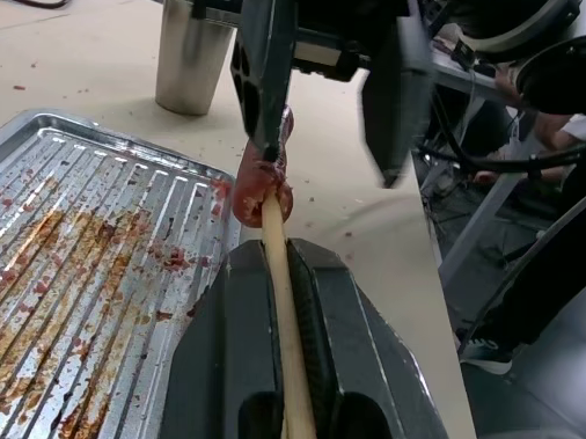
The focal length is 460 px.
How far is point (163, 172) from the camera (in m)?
0.282
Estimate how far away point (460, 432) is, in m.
0.179
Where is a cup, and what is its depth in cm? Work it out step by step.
Location: (195, 49)
Opposite edges: (159, 49), (225, 55)
Span in pixels = √((225 - 159)² + (55 - 49)²) = 66 px
Physical span ≈ 5.4 cm
Depth = focal length · physical span / span in pixels = 460 · 5.4 / 66 = 37.6 cm
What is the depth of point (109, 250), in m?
0.212
